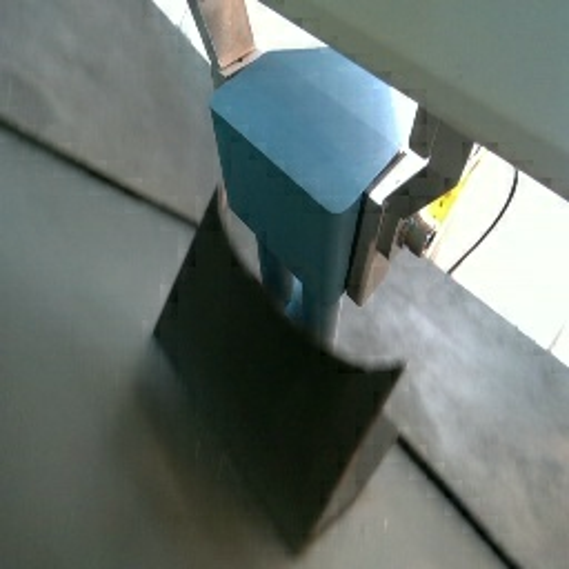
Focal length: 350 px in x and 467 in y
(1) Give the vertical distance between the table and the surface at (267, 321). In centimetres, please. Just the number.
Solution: 4.9
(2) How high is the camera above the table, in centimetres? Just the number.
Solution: 8.8
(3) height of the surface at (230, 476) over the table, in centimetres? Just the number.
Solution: 0.0
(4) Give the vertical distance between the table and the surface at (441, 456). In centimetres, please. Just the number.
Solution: 1.8
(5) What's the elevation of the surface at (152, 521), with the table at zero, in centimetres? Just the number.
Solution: 0.0
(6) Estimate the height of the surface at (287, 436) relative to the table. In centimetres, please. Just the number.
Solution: 2.5
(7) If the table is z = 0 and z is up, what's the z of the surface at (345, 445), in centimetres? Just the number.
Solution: 4.1
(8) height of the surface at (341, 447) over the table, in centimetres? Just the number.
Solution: 3.9
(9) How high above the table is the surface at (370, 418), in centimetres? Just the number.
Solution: 5.4
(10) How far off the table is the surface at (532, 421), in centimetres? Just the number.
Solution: 8.5
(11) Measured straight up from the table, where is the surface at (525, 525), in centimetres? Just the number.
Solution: 2.6
